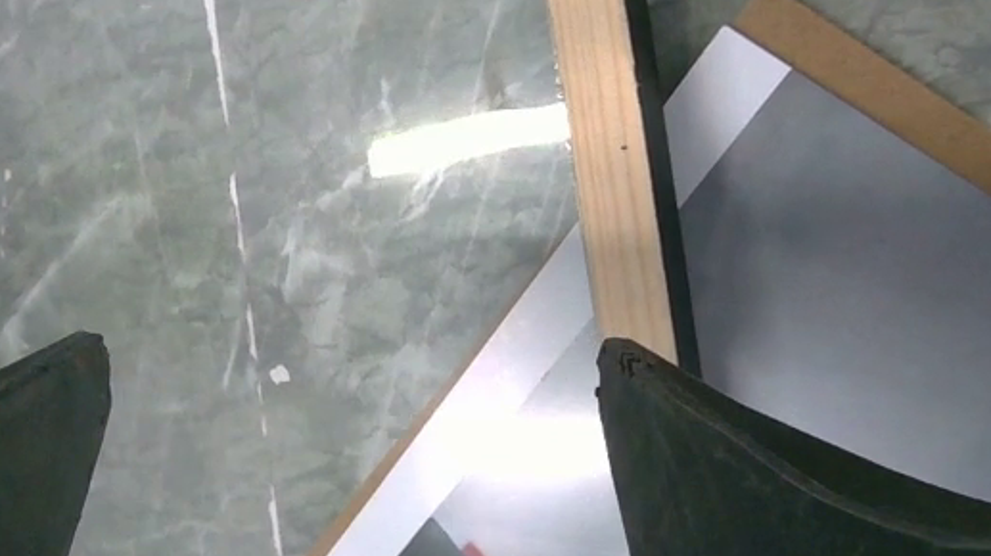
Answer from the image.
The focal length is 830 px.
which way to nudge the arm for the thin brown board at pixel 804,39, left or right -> right
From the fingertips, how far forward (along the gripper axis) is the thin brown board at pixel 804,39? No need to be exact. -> 6 cm
